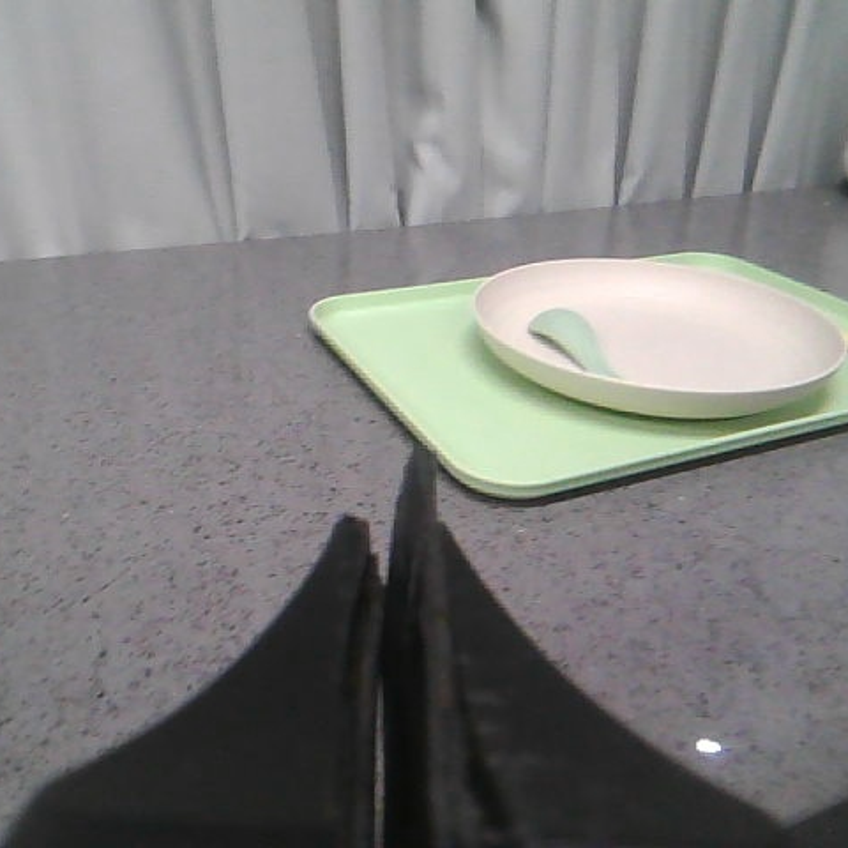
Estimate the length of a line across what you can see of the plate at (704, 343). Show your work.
True size ≈ 20.9 cm
Edges: (476, 314), (840, 364)
Size in the image = √((840 − 476)² + (364 − 314)²) = 367 px
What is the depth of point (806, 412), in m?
0.49
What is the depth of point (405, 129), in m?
0.82
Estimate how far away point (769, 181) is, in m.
1.02
